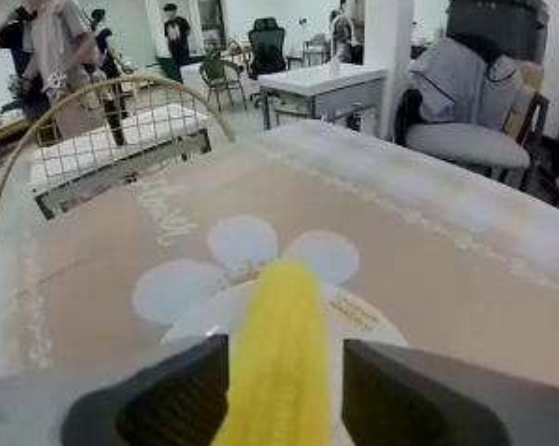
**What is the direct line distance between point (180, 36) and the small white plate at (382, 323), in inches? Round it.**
223 in

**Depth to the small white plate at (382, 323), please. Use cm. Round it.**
16 cm

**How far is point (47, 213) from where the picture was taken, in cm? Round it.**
81 cm

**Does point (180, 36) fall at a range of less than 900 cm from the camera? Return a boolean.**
true

